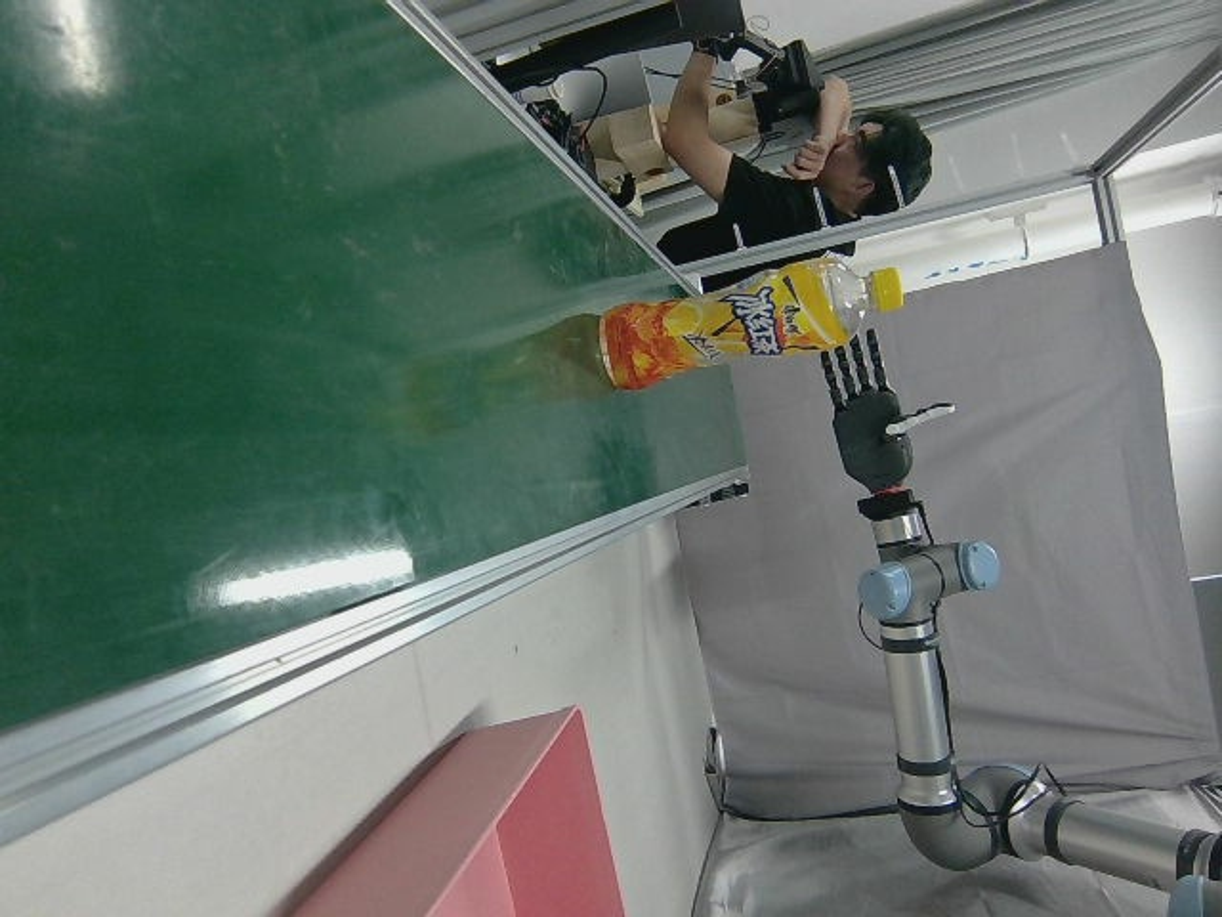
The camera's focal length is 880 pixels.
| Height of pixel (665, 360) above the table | 4.0cm |
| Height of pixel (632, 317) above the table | 2.2cm |
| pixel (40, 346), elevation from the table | 0.0cm |
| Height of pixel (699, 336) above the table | 6.8cm |
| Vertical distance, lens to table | 14.4cm |
